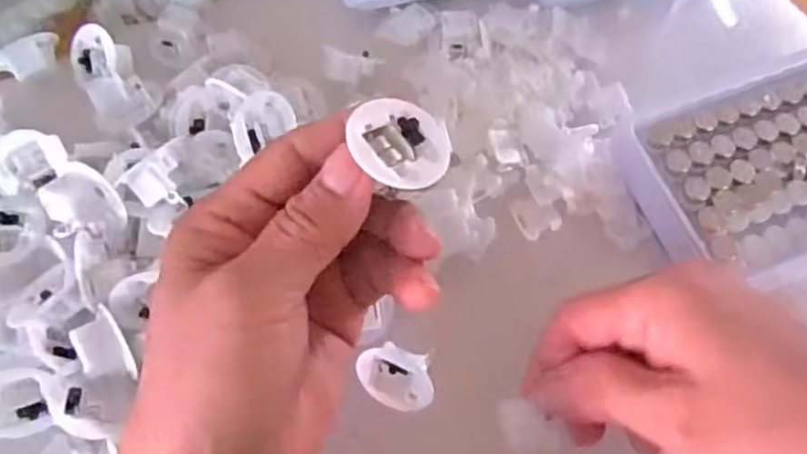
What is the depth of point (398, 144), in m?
0.212
